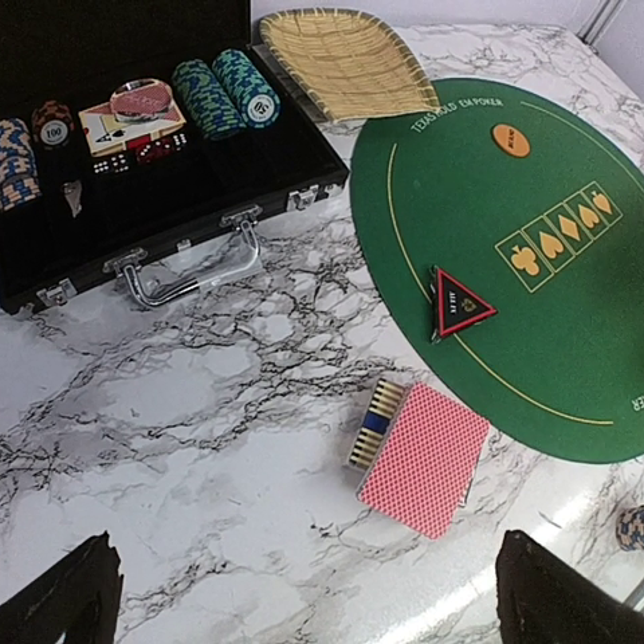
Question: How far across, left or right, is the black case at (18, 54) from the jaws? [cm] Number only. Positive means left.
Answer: 25.3

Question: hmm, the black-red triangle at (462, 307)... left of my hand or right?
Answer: right

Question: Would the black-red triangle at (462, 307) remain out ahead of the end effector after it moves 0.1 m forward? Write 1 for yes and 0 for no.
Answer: 1

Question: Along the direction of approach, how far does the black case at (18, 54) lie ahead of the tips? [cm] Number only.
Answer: 30.7

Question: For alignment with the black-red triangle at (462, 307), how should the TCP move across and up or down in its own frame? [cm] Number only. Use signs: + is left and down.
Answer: (-12.8, 4.2)

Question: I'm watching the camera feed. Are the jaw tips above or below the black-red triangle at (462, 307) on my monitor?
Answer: below

